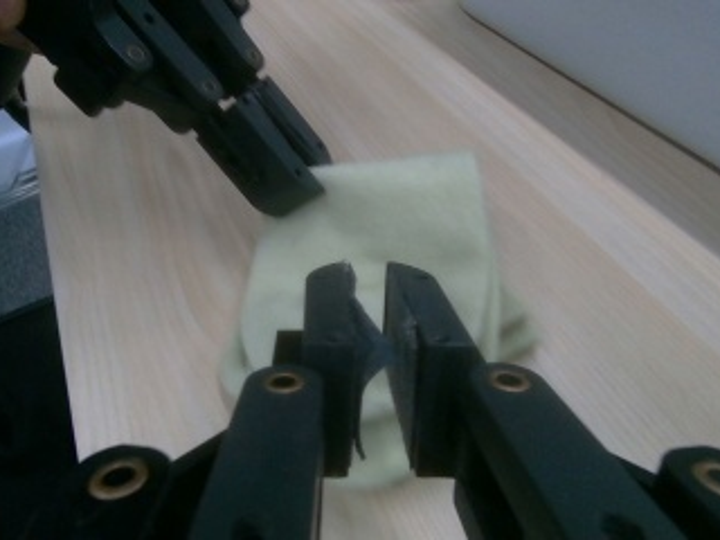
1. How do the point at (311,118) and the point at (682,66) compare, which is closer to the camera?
The point at (682,66).
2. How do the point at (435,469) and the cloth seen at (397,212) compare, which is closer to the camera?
The point at (435,469).
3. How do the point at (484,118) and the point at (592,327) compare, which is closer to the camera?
The point at (592,327).
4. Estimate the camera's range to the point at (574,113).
22.6 cm.
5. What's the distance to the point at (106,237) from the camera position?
20.2 cm.
